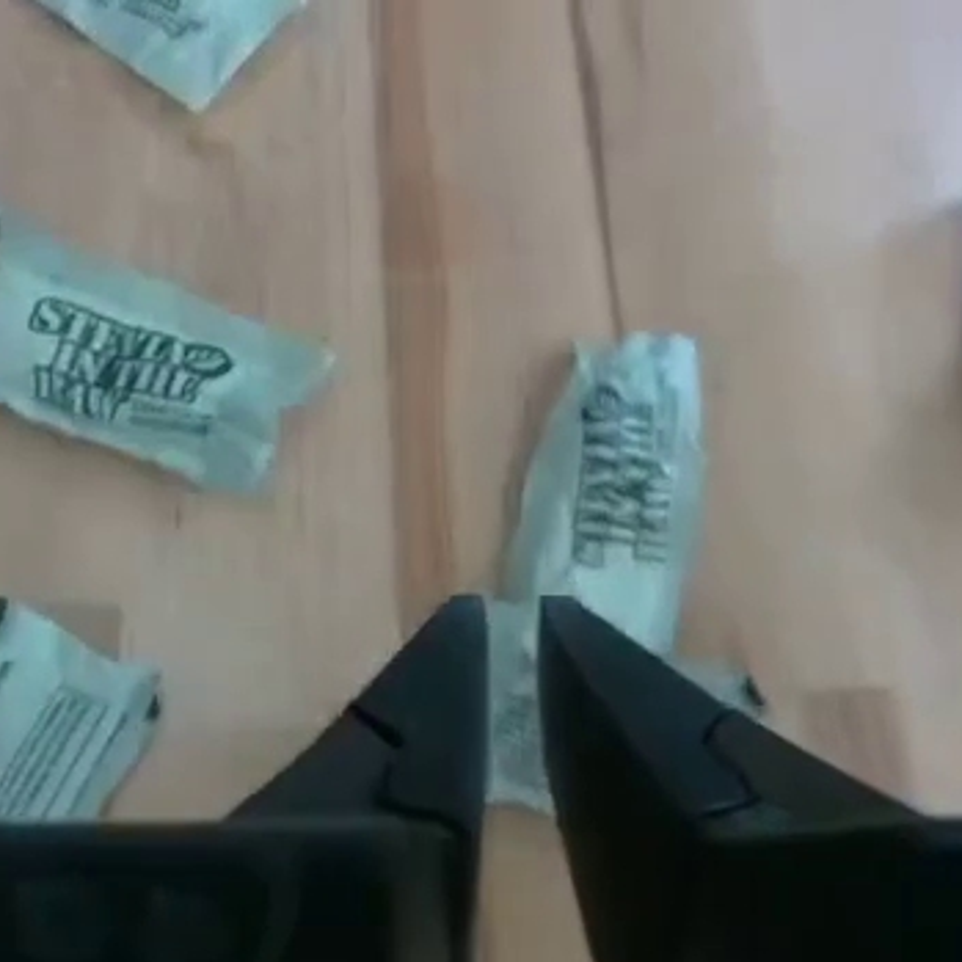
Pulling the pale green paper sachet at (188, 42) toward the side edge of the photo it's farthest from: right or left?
Right

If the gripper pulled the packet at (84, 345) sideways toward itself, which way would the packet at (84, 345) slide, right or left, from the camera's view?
Right

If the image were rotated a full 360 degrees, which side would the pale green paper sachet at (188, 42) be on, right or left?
Left

